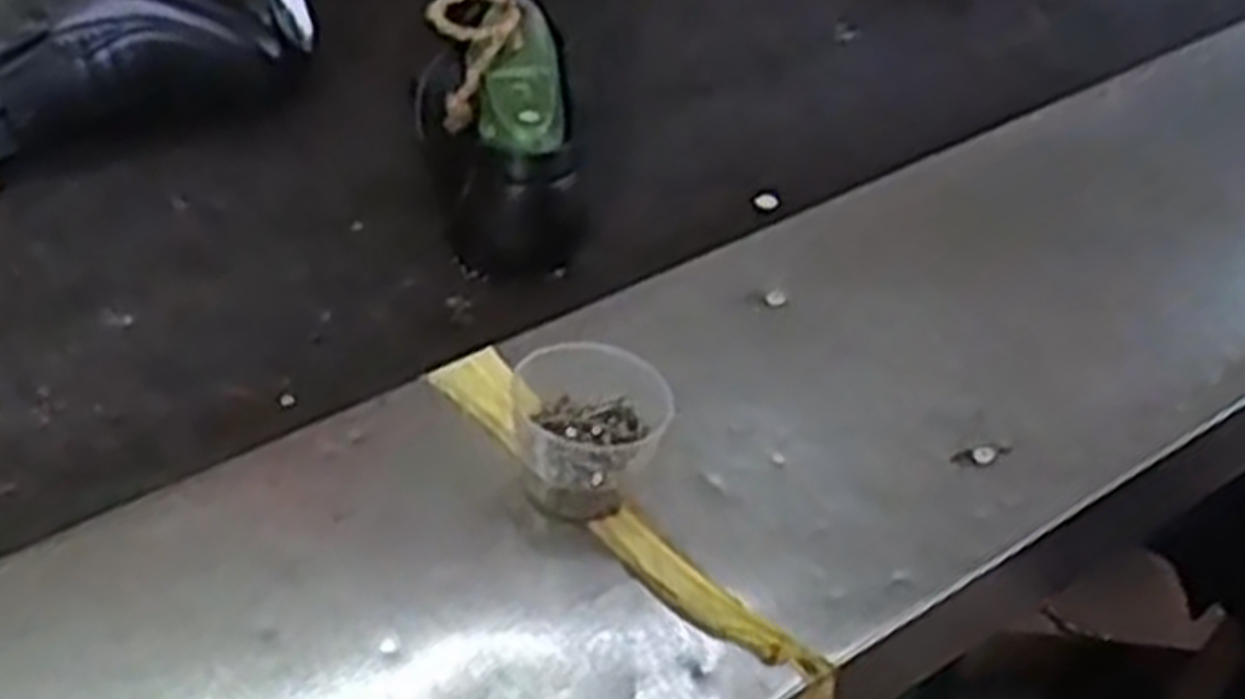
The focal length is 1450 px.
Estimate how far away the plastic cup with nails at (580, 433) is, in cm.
59.6
